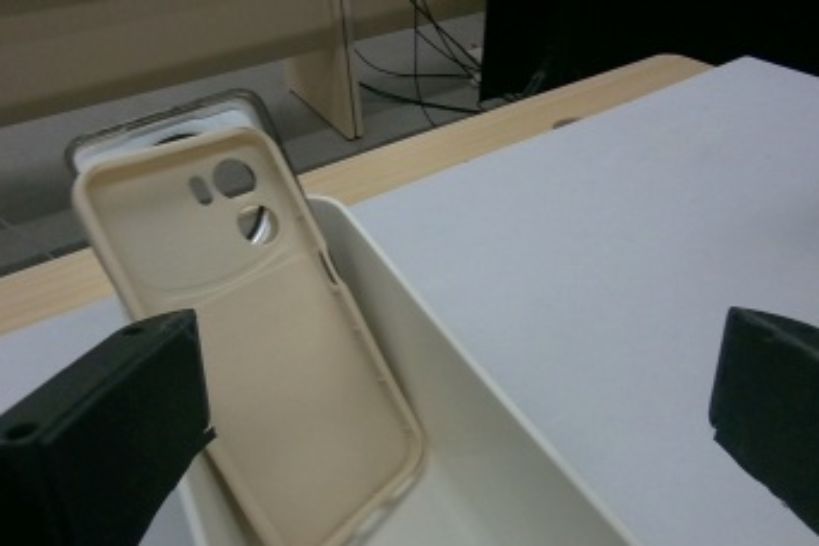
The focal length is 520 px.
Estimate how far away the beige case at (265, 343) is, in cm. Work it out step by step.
Physical size: about 17.1 cm
Edge pixels: (158, 147), (363, 521)
Size in pixels = sqrt((363 - 158)^2 + (521 - 147)^2) = 426 px
Depth = focal length * physical size / size in pixels = 520 * 17.1 / 426 = 20.9 cm
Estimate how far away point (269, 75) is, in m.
2.250
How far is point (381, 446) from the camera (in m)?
0.233
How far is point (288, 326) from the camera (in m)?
0.219
